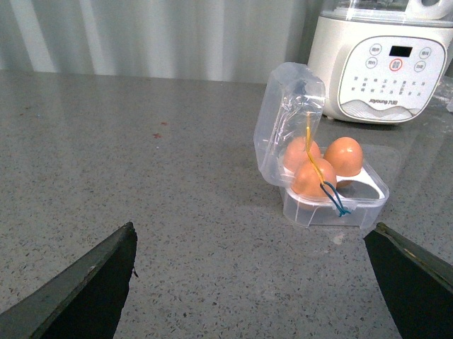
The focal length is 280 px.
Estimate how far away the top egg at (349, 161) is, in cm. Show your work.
True size ≈ 4.1 cm
Endpoints: (334, 142), (358, 172)
Apparent size = sqrt((358 - 334)^2 + (172 - 142)^2) = 38 px
Distance from the camera = focal length * true size / apparent size = 280 * 4.1 / 38 = 30.2 cm
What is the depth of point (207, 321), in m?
0.191
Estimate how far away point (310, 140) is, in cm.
25.2
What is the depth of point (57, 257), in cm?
23.1
